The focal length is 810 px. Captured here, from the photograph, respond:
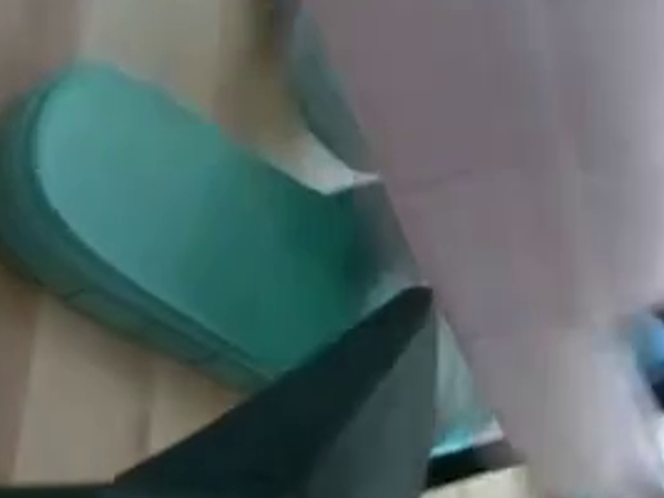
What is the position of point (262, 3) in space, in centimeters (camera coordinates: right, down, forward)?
(-3.6, -13.2, 44.5)

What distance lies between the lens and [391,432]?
82mm

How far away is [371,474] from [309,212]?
0.922ft

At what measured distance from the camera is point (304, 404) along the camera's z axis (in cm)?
7.5

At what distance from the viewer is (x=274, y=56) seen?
0.435 meters

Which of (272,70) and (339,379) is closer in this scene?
(339,379)

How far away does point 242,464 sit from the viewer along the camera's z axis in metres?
0.065

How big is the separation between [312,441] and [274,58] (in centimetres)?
38.4

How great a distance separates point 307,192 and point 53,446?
0.469ft

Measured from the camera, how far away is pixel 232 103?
1.286 feet

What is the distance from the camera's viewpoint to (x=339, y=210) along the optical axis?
0.372 meters

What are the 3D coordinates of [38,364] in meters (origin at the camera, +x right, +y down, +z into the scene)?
(-0.085, 0.034, 0.273)

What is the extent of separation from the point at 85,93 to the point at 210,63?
0.365 feet

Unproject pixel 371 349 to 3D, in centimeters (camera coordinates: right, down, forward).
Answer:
(0.4, 1.0, 8.6)

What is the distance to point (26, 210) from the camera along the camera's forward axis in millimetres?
264

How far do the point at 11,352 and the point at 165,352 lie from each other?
0.172 feet

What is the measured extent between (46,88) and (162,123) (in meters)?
0.043

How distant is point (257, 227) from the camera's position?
32.9 cm

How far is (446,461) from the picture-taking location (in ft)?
0.957
